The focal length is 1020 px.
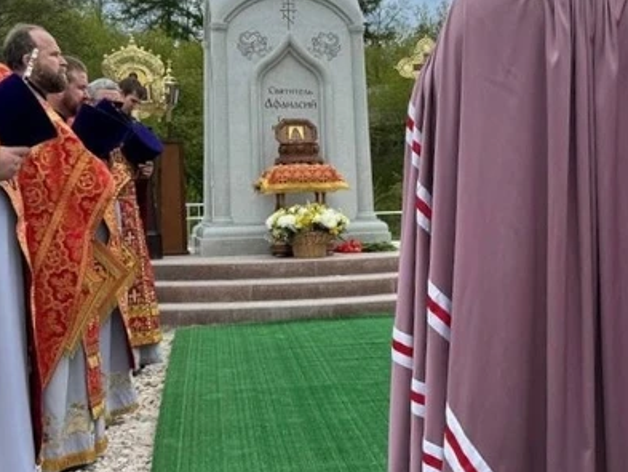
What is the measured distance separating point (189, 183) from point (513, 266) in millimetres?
28282

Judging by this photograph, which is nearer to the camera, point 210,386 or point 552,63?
point 552,63

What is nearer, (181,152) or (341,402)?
(341,402)

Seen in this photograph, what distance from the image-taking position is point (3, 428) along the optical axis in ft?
13.1

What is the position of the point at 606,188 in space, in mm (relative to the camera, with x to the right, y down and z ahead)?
(788, -128, 2669)

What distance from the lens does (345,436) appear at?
5.95 m

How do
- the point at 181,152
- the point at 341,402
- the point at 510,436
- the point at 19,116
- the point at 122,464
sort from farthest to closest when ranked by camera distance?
the point at 181,152
the point at 341,402
the point at 122,464
the point at 19,116
the point at 510,436

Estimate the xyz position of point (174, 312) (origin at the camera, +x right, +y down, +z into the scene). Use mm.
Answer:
(-1451, 807, 11257)

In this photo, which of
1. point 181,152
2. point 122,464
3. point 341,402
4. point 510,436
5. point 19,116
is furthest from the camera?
point 181,152

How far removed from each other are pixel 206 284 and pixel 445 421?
9.36m

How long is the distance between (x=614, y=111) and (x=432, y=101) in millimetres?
526

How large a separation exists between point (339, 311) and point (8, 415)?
7530 millimetres

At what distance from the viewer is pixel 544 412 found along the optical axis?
267 cm

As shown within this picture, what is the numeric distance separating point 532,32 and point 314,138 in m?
11.0

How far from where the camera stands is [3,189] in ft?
13.5

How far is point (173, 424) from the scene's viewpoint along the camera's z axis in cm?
657

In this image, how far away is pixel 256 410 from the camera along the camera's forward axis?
6840mm

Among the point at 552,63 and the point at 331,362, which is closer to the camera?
the point at 552,63

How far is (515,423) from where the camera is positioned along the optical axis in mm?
2622

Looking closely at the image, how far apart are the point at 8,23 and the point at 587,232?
83.2 ft

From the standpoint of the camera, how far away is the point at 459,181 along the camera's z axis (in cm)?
269

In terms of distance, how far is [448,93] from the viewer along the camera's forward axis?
2.77 metres

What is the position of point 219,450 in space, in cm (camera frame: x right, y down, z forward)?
(-50, 117, 581)
